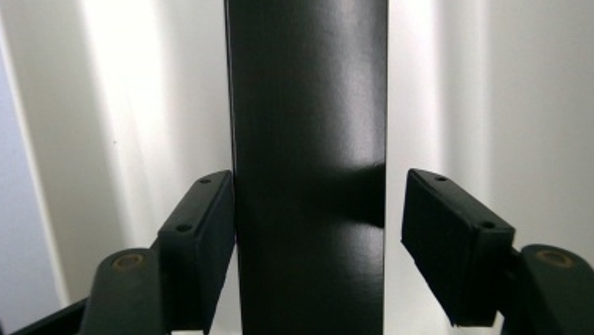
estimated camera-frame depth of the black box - 9 centimeters.
